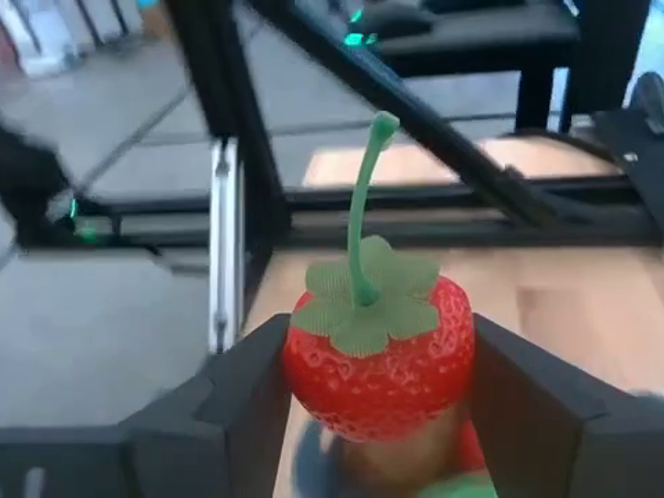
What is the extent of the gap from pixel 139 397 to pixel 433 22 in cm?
125.1

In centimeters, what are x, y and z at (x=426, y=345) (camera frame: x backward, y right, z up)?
(-8.3, 1.8, -1.8)

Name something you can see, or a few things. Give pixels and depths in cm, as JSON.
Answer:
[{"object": "red strawberry", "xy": [378, 363], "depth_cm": 8.1}]

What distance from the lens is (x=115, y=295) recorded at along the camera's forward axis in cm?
169.6

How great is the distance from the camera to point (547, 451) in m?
0.068

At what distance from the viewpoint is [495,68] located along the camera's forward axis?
1.929 ft

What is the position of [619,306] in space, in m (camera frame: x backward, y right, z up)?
(-0.293, 0.190, -0.038)

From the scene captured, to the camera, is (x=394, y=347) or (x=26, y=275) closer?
(x=394, y=347)

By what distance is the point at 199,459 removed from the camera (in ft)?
0.169

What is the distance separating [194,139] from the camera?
8.680ft

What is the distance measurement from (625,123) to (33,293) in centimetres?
202.9

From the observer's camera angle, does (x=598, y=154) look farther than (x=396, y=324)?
Yes

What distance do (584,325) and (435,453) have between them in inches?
6.31

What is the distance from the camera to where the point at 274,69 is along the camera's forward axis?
3504mm

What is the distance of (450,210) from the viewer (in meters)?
0.378

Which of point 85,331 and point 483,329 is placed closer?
point 483,329

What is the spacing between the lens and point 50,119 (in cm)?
325.8

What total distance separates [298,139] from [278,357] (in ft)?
8.266
